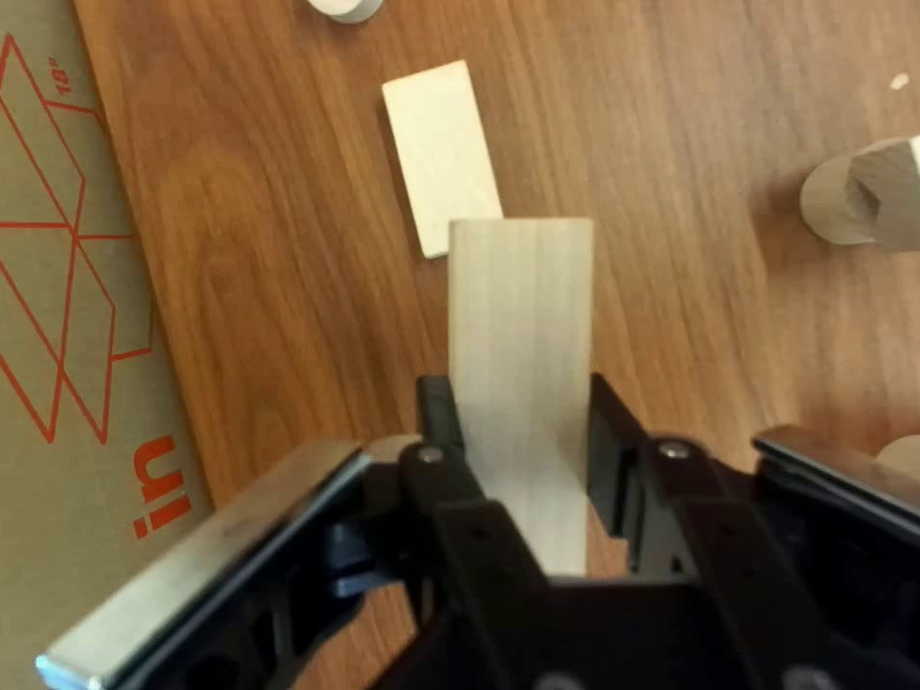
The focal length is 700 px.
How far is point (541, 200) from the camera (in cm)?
24.9
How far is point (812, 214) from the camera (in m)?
0.232
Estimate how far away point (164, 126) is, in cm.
26.7
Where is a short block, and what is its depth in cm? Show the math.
Position in the image: (442, 153)
Edges: (401, 170), (488, 148)
Size in the image = sqrt((488 - 401)^2 + (170 - 148)^2) = 90 px
Real size ≈ 3.0 cm
Distance = focal length * real size / size in the image = 700 * 3.0 / 90 = 23.3 cm
